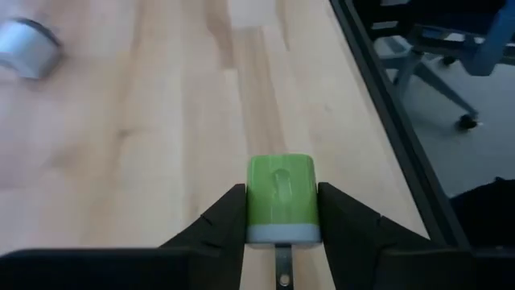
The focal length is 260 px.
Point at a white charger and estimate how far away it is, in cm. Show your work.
Pixel: (30, 47)
Edges: (31, 20), (31, 78)
Apparent span = 78 − 20 = 58 px
Physical span ≈ 4.3 cm
Distance = focal length × physical span / apparent span = 260 × 4.3 / 58 = 19.3 cm
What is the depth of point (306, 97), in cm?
19.6
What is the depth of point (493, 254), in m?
0.035
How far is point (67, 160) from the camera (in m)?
0.174
